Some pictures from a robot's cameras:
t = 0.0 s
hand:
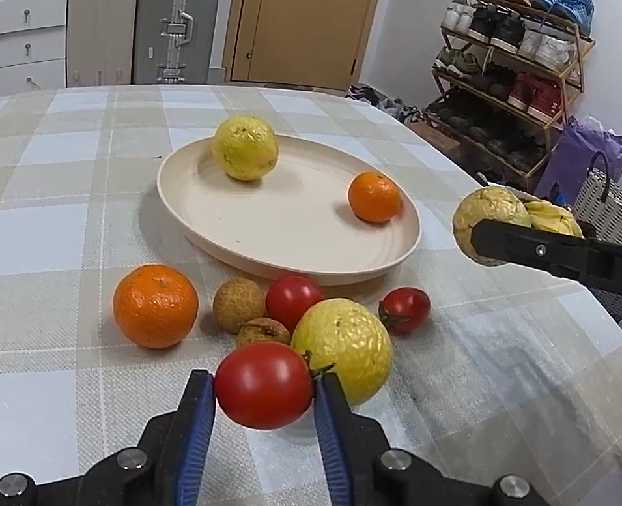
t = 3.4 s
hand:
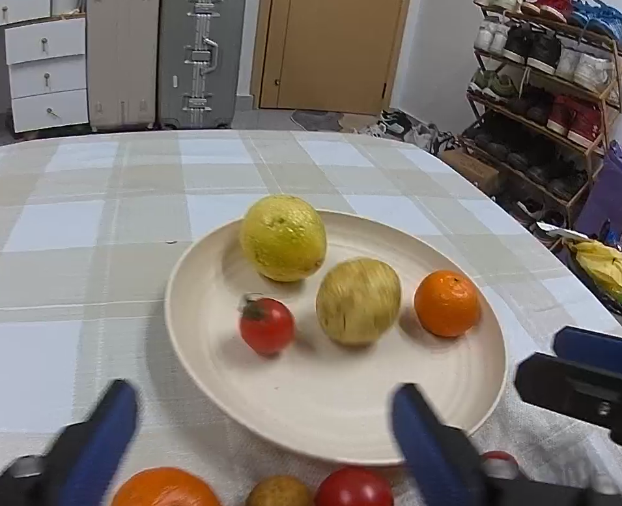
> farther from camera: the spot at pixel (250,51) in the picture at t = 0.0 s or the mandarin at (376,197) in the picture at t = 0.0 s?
the spot at pixel (250,51) in the picture at t = 0.0 s
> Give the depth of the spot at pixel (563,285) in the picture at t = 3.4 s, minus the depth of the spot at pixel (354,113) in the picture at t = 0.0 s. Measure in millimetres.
-296 mm
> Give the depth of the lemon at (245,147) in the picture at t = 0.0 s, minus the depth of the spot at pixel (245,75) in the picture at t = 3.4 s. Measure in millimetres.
-1842 mm
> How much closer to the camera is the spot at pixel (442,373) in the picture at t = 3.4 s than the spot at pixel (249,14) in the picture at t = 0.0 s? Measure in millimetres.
1851 mm
